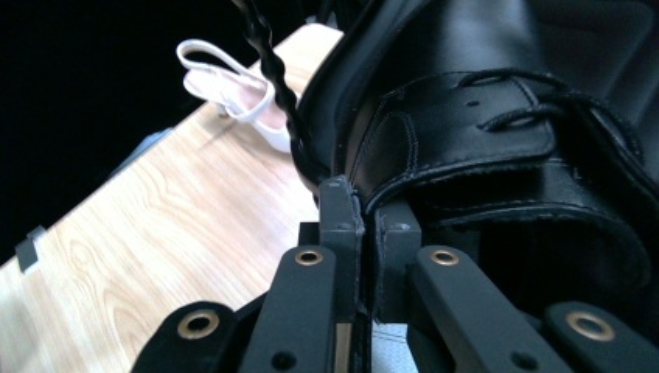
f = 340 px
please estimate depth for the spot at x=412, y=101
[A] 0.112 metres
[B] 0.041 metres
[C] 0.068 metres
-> A
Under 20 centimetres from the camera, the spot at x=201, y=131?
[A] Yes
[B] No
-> B
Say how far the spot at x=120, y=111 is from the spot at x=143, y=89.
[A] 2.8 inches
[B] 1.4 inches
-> A
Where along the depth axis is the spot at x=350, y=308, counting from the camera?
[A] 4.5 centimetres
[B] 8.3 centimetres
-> B
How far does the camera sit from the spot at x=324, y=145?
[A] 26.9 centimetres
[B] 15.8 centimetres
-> A
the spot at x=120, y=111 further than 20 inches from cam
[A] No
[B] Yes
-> B
